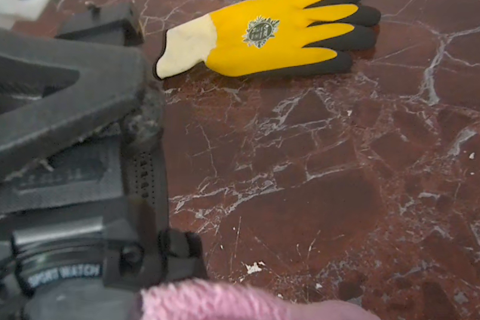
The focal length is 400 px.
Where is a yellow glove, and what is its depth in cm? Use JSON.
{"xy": [282, 33], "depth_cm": 43.1}
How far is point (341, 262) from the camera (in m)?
0.31
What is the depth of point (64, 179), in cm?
9.0
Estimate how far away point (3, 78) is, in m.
0.11
